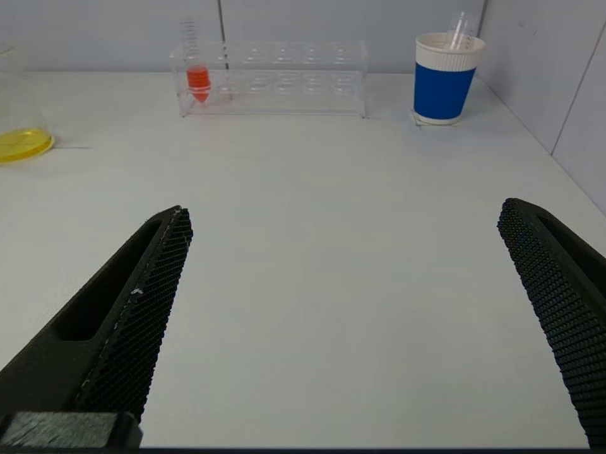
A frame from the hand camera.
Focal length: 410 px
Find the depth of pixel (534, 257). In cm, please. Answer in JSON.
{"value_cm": 10.3}
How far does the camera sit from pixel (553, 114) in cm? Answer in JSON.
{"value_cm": 43.9}
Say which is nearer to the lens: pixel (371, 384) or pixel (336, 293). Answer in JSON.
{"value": "pixel (371, 384)"}
